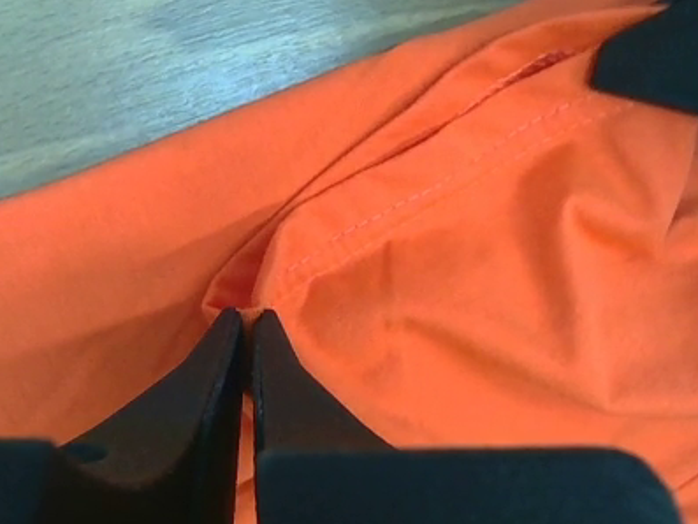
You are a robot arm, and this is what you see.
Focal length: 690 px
1. Is the camera closer to point x=208, y=141 than to point x=538, y=424? Write 1 for yes and 0 for no.
1
2. How far away does point x=94, y=36 sit from the point where this was shot? Answer in m.
0.147 m
3. Camera distance of point x=326, y=44? Answer in m.
0.171 m
4. distance camera point x=391, y=289
Answer in m.
0.172 m
